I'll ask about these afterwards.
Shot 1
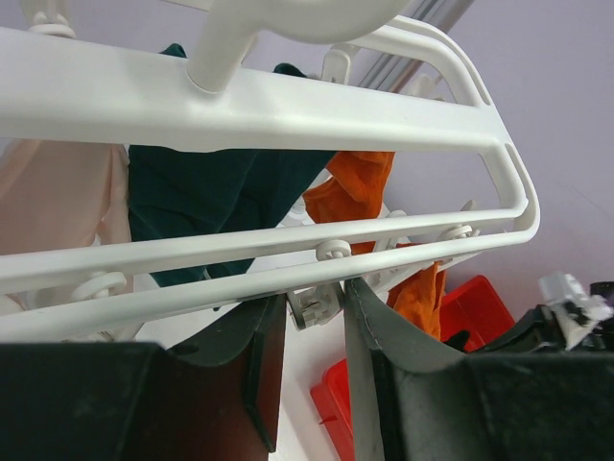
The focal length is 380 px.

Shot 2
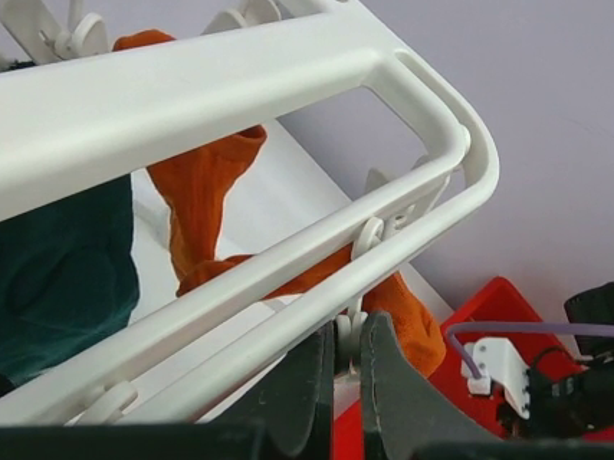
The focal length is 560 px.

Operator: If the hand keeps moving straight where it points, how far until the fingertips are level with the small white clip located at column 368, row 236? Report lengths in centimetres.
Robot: 0.9 centimetres
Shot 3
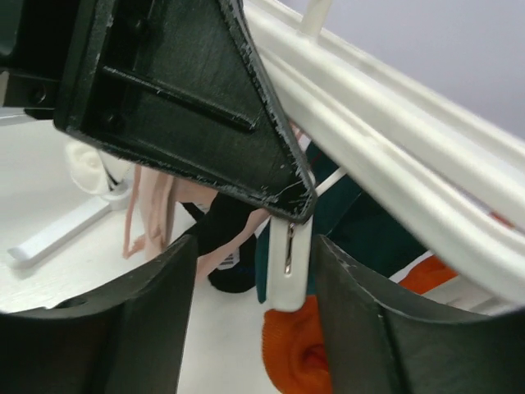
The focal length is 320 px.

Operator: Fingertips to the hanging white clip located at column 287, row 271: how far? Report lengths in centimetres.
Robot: 3.3 centimetres
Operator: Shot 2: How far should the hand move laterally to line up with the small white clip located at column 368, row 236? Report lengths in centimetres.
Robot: Right: 0.5 centimetres
